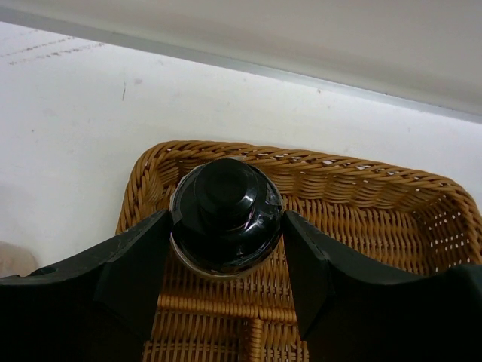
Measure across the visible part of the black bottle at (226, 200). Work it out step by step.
Physical size ≈ 5.8 cm
Endpoints: (226, 158), (226, 278)
Size in pixels = 278 − 158 = 120 px
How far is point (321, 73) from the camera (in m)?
0.382
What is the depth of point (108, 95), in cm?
32.1
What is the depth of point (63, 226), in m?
0.263
